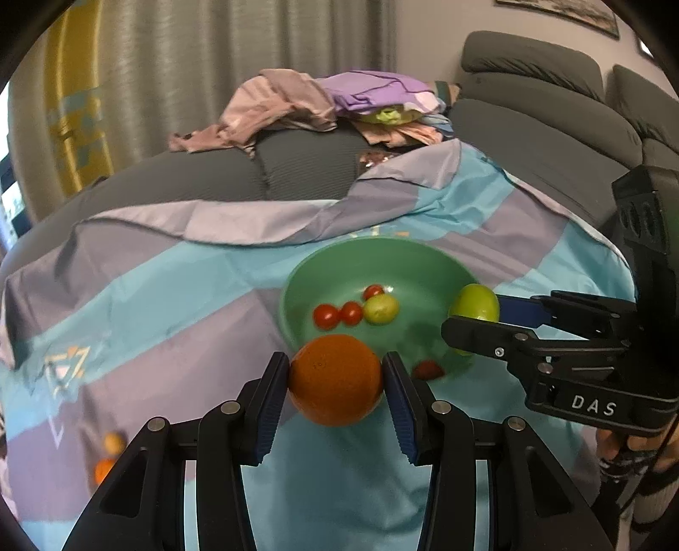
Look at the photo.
the surface at (190, 157) → the round green plastic bowl near (297, 280) length ... 403 mm
the surface at (485, 248) to the yellowish fruit near (382, 308) straight line ... 298 mm
pixel of the orange ... (335, 379)
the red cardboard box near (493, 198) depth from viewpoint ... no red cardboard box in view
